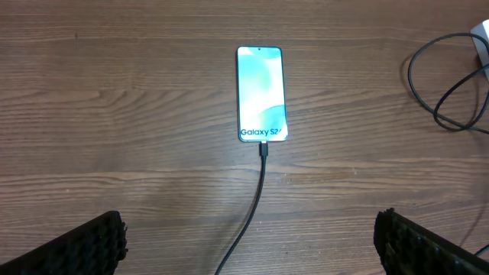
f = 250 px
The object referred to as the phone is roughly 6.2 inches long.
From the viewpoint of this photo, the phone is 15.3 inches away.
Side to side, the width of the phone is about 2.9 inches.
